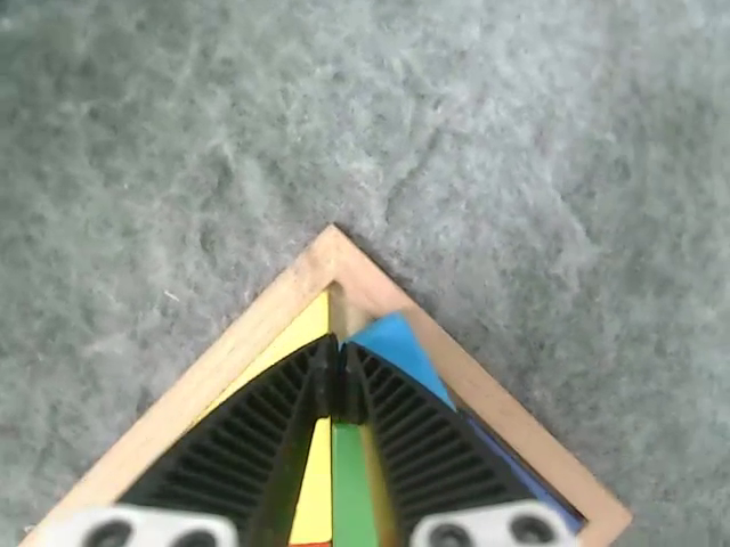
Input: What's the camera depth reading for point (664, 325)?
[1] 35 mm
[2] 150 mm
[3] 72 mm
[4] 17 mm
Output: 2
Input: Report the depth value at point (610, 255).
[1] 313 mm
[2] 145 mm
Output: 2
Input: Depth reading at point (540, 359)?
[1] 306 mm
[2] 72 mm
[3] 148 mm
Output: 3
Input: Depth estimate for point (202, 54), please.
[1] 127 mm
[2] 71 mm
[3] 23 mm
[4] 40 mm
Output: 1
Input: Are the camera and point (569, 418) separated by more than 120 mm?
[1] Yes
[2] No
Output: 1
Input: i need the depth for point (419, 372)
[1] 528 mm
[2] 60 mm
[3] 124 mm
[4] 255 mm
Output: 3
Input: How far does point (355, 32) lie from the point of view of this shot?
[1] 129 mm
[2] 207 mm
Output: 1
